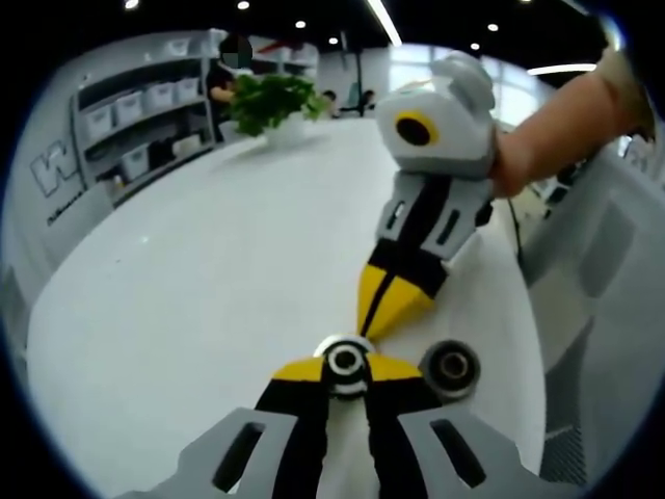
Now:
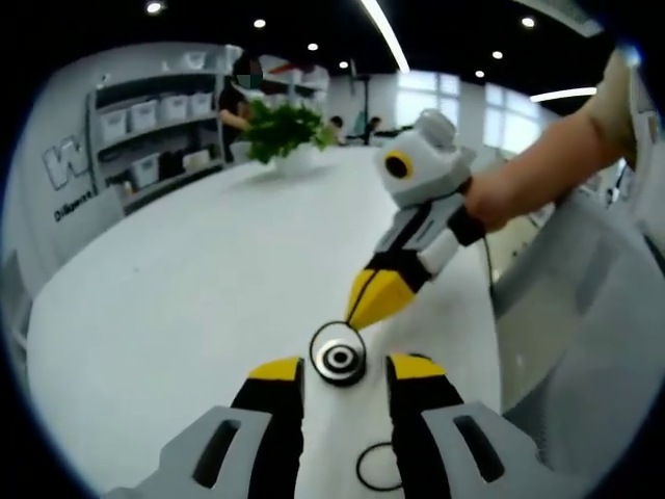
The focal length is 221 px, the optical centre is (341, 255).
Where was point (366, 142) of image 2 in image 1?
[361, 114]
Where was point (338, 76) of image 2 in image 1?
[328, 52]
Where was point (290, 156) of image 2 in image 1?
[281, 126]
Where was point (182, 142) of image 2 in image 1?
[170, 130]
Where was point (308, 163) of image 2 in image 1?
[301, 133]
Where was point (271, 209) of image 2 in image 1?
[262, 181]
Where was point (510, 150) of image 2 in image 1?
[508, 122]
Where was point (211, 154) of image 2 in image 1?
[201, 138]
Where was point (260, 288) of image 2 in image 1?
[248, 268]
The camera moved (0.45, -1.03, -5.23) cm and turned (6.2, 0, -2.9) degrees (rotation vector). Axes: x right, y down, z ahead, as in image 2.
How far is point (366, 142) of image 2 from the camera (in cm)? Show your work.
Same point in image 1: (361, 114)
Lens distortion: too large to triangulate
Estimated depth ≈ 192.1 cm
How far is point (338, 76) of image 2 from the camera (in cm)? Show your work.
Same point in image 1: (328, 52)
Lens distortion: too large to triangulate
Estimated depth ≈ 389.5 cm
